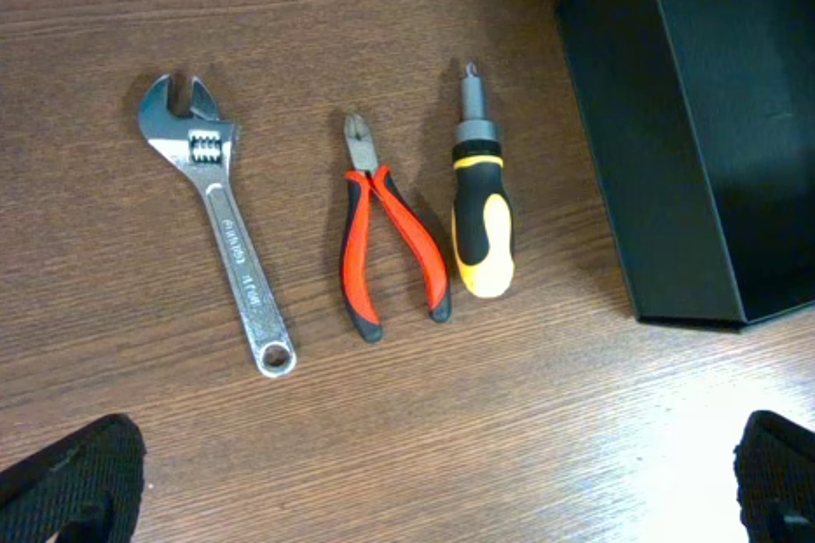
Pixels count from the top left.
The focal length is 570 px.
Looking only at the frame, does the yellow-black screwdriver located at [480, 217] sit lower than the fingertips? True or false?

False.

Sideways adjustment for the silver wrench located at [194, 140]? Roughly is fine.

For the silver wrench located at [194, 140]: 120 mm left.

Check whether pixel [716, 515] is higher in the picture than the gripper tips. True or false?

False.

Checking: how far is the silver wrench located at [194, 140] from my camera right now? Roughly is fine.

Approximately 261 mm.

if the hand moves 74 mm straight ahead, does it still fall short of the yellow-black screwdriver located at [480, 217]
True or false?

true

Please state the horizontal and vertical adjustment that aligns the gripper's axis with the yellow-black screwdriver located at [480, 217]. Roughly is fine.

Aligning the claw with the yellow-black screwdriver located at [480, 217] in the gripper's frame takes 13 mm right and 33 mm down.

